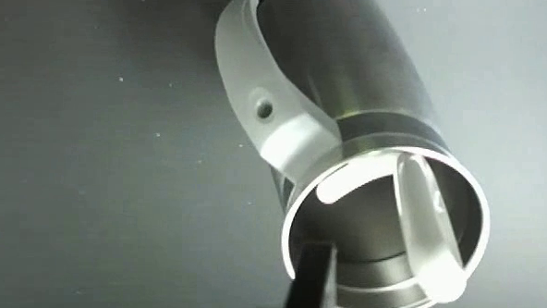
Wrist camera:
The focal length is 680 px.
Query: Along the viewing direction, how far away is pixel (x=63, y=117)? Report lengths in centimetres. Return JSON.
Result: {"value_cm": 48.3}
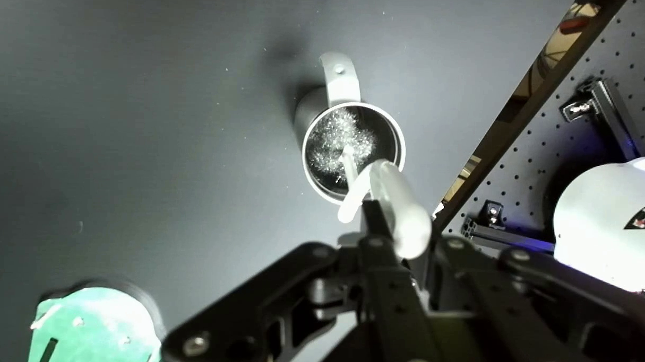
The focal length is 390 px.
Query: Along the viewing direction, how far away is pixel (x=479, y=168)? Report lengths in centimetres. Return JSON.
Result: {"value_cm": 58.3}
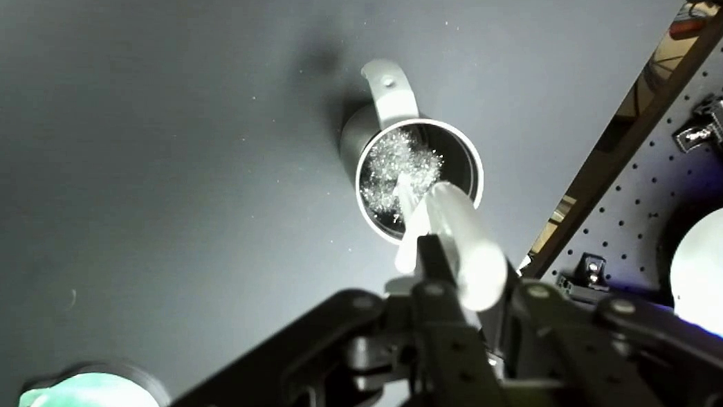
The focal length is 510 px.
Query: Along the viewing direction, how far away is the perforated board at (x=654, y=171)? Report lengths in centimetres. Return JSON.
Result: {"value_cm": 57.3}
